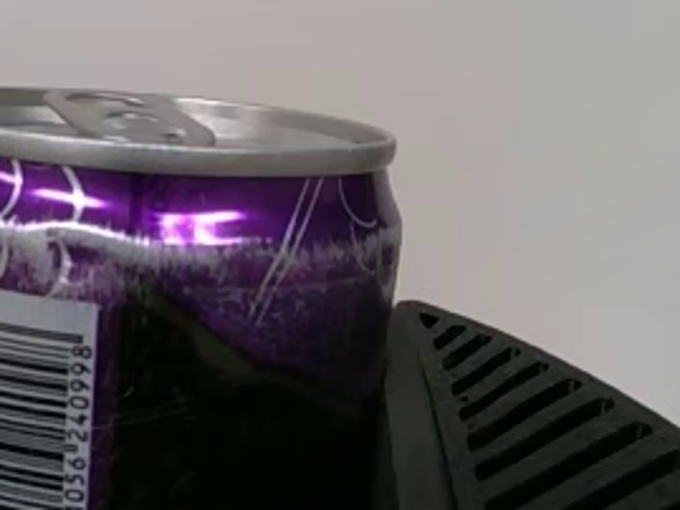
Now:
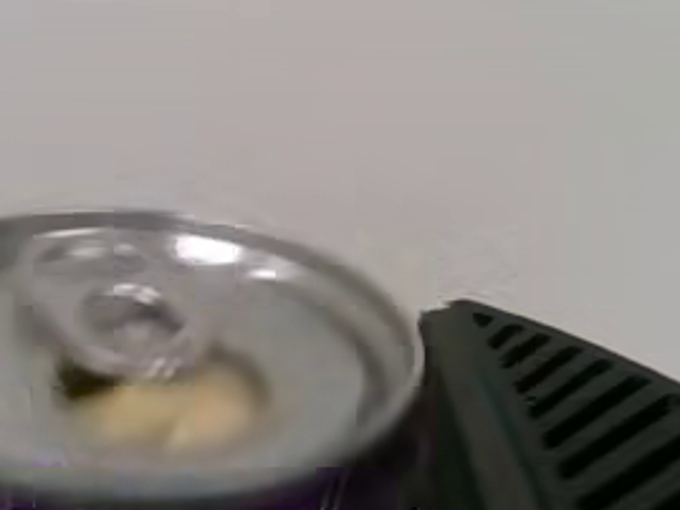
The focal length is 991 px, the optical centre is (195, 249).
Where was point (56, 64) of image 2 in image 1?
[55, 81]
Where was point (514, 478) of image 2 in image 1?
on the gripper
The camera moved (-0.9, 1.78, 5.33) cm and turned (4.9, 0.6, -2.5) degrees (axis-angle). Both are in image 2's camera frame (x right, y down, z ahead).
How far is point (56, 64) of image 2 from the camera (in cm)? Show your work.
In image 1: (55, 81)
Lens distortion: small
Corrected for the turn = (55, 81) rotated by (-4.9, -0.6, 2.5) degrees = (52, 161)
Parallax in y = 161 - 64 = 97 px
Pixels from centre = 161 - 249 = -88 px
Depth = (focal length * move down - pixels from centre * move ahead) / parallax = (991 * 1.78 - (-88) * 5.33) / 97 = (1763.98 - (-469.04)) / 97 = 2233.02 / 97 = 23.0 cm
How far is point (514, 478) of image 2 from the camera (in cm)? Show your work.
In image 1: it moves with the camera, so can't triangulate
Depth by eye ~ 9.0 cm
